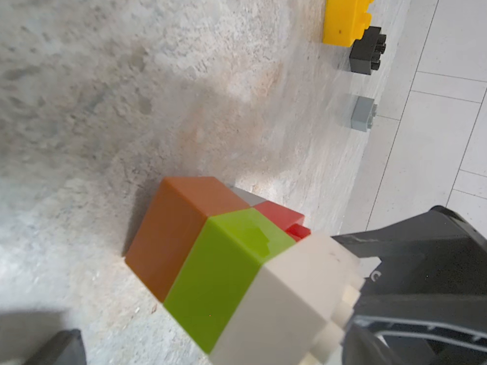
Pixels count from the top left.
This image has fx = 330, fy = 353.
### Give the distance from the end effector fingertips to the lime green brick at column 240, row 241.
Approx. 3.2 cm

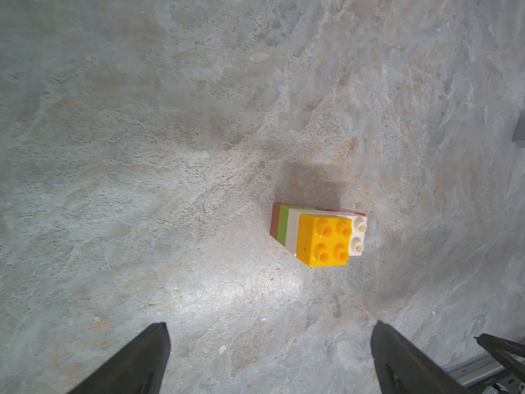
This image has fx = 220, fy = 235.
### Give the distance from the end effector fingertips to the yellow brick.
Approx. 7.0 cm

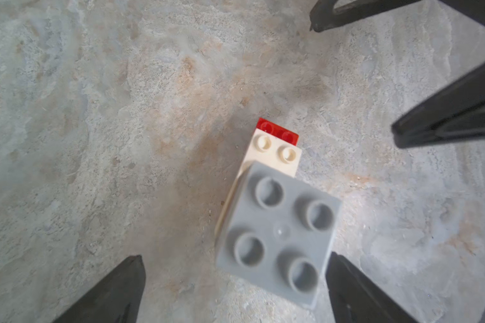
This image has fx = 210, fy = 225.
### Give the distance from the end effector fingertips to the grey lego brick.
Approx. 4.3 cm

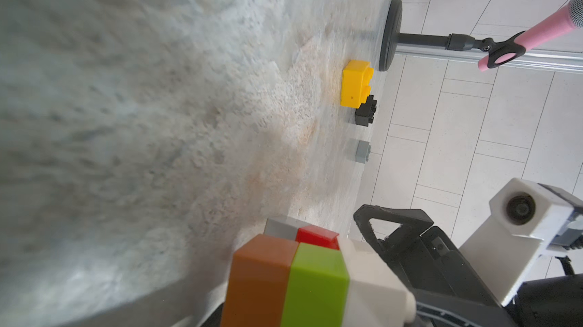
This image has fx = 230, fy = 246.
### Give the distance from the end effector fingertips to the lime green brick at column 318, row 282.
Approx. 3.6 cm

